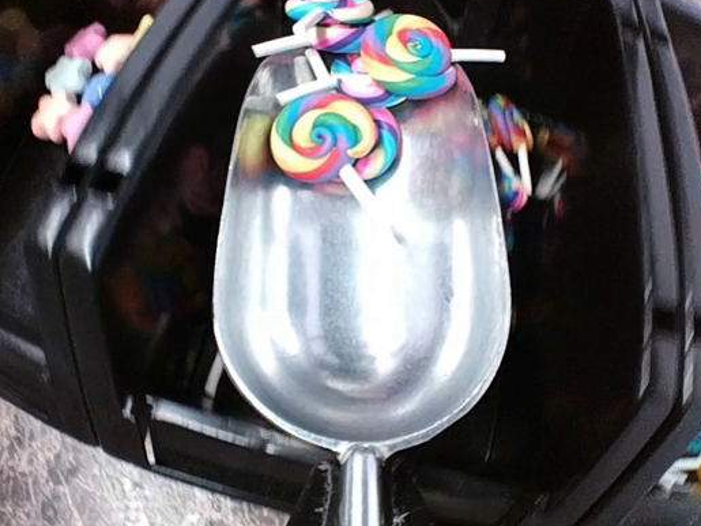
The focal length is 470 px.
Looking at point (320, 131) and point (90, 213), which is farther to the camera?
point (320, 131)

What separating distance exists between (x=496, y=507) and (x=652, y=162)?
8.7cm

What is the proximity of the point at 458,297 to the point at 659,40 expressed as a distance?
97 millimetres

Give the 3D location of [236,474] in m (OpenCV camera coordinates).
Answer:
(-0.029, 0.053, 0.106)

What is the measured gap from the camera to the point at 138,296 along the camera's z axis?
95 millimetres

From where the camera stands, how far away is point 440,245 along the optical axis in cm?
10.9

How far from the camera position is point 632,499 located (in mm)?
83

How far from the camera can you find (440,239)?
0.361 feet

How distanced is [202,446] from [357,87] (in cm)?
9.6

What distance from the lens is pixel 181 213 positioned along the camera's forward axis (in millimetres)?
107

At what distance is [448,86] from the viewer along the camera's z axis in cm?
11.2

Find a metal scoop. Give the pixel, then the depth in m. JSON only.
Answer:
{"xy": [357, 286], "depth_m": 0.108}

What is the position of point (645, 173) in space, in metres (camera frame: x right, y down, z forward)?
(0.066, -0.019, 0.088)

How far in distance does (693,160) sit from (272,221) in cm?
10.2

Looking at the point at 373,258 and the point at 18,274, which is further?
the point at 18,274

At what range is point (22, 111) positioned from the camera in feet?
0.562

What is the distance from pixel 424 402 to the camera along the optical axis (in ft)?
0.304

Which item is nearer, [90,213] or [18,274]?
[90,213]
